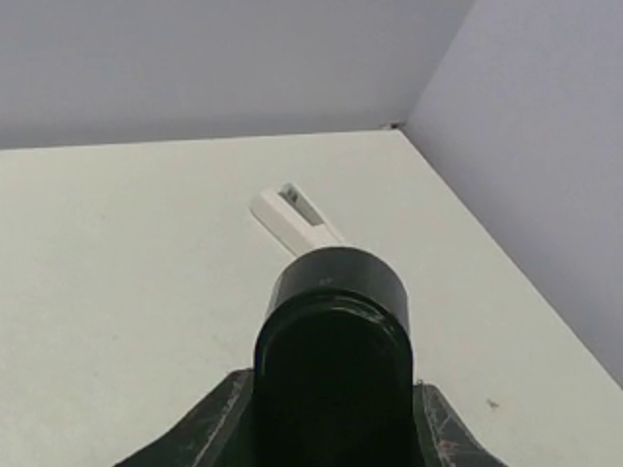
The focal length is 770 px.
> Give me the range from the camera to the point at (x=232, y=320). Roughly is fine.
approximately 25 in
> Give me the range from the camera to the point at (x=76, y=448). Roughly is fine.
approximately 20 in
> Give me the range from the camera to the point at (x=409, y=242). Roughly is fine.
approximately 32 in
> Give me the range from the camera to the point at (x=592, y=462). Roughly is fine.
approximately 27 in
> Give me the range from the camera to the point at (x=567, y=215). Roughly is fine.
approximately 34 in
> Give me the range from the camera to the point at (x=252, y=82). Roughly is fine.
approximately 32 in
